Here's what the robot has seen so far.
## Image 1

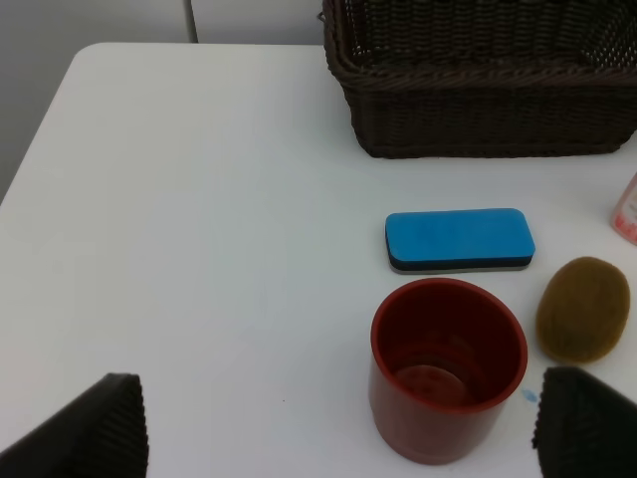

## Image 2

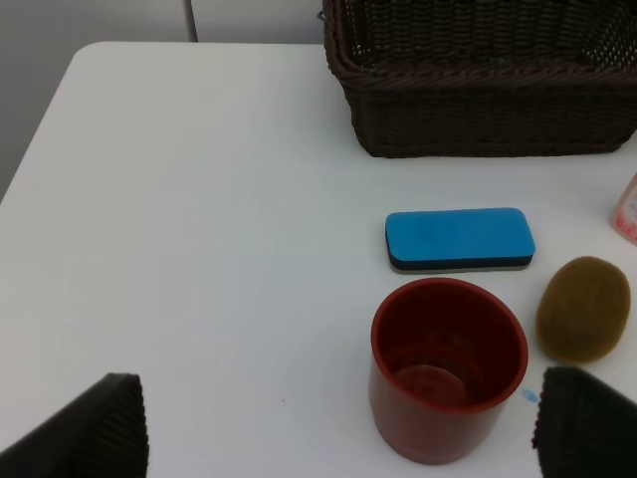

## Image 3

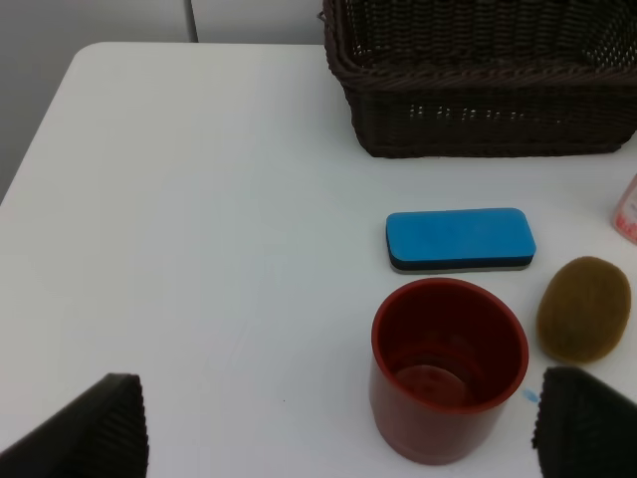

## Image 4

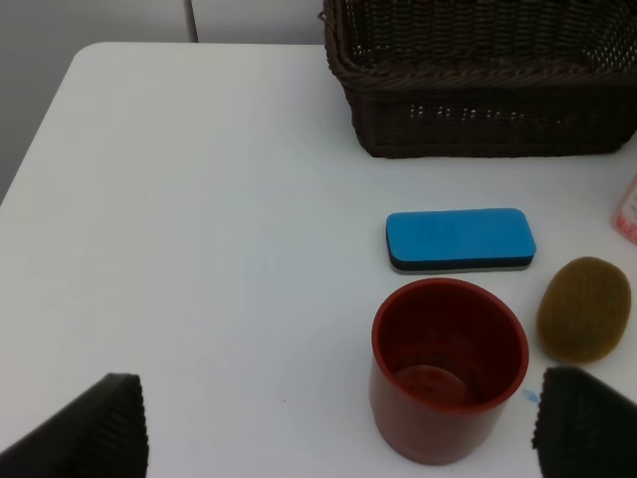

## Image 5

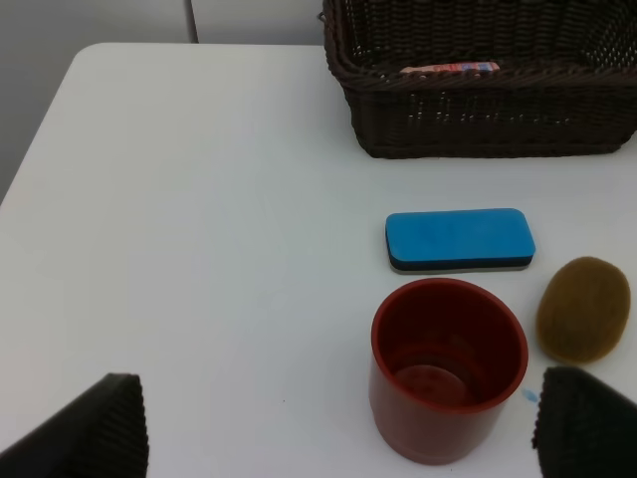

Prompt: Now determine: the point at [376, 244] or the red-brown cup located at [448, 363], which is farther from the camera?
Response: The point at [376, 244].

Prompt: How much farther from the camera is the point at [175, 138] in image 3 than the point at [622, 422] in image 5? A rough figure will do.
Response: 492 millimeters.

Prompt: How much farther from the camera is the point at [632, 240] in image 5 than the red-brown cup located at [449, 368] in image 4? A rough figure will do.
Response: 79 millimeters.

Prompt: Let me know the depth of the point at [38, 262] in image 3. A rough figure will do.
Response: 481 millimeters.

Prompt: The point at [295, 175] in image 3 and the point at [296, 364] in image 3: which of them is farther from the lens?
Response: The point at [295, 175] in image 3.

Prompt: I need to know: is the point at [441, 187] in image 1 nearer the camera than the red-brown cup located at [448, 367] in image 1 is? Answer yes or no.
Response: No.

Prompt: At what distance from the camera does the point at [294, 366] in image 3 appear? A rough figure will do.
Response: 423 millimeters.

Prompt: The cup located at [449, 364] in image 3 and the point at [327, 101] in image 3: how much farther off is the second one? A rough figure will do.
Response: 216 millimeters.

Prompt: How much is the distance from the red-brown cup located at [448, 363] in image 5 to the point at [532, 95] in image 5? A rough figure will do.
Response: 224 millimeters.

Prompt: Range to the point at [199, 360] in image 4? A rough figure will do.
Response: 424 millimeters.

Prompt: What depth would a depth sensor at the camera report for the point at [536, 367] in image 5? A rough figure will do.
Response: 415 millimeters.

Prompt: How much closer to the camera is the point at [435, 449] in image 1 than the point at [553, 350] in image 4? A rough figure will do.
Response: 61 millimeters.

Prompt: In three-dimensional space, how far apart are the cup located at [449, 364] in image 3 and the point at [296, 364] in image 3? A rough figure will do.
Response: 105 millimeters.

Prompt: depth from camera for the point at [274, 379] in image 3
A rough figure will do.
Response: 417 millimeters.

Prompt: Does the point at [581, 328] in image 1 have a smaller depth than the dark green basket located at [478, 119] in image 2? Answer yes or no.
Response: Yes.

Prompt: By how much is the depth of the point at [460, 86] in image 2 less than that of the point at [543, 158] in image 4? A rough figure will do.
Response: 84 millimeters.

